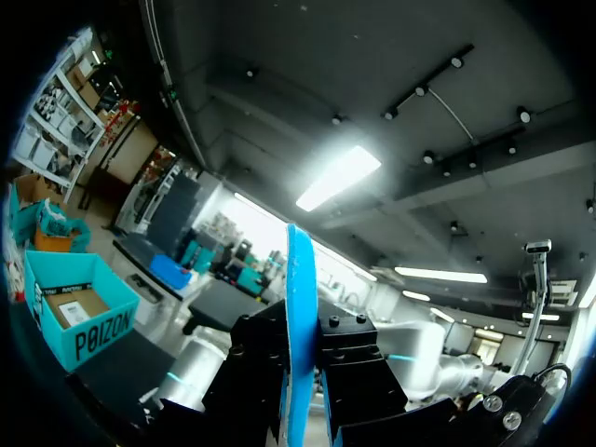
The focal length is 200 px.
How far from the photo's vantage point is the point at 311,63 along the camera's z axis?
5.078 ft

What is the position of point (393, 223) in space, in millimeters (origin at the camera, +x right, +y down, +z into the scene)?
(1632, -102, 3293)

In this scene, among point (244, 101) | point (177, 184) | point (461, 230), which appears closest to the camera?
point (177, 184)

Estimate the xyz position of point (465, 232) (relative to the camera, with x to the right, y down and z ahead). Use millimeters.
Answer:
(2770, 62, 2522)

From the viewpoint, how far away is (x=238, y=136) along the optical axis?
3.444m

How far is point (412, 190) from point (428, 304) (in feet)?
14.678

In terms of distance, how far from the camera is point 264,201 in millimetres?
4553

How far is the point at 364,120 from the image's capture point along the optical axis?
196.8 cm

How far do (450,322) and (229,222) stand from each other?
7131mm

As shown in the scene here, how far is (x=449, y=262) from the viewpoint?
9.657 feet

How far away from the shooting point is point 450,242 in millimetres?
2818

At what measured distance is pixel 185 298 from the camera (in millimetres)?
1204

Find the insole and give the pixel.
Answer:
[301,316]

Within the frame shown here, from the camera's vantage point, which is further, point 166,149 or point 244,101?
point 166,149

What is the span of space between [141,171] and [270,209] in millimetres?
3336

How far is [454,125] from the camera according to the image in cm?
129.3

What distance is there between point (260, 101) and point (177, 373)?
2.928 metres

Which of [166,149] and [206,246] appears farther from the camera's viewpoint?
[166,149]
